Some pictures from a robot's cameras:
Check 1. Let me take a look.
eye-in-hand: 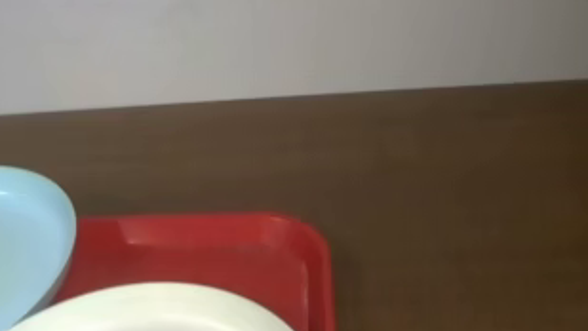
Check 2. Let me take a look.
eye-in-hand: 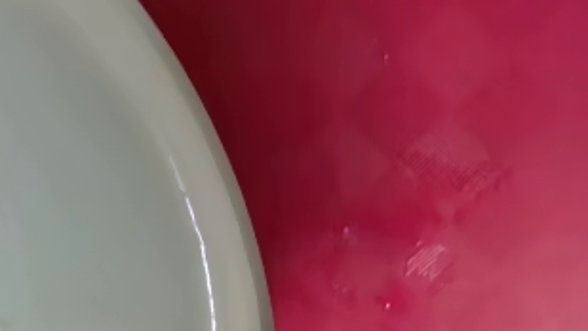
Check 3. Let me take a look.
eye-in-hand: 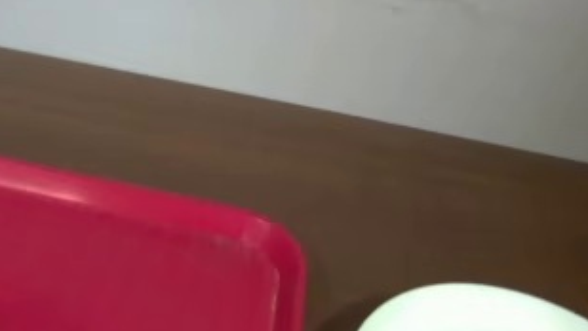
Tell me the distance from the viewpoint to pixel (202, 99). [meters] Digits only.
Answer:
0.596
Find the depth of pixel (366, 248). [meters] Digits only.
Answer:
0.436
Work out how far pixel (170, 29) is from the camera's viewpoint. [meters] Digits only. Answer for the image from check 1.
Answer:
0.592
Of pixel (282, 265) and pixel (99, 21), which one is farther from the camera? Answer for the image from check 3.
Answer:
pixel (99, 21)
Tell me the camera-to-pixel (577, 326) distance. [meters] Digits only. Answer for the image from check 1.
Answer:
0.337
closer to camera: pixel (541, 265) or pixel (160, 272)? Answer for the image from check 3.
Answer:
pixel (160, 272)
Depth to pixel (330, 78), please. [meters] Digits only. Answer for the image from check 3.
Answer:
0.621
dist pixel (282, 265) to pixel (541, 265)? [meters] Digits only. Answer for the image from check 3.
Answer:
0.207
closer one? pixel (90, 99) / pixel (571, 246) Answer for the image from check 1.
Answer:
pixel (571, 246)
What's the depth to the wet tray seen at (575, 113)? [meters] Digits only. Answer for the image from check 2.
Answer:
0.098
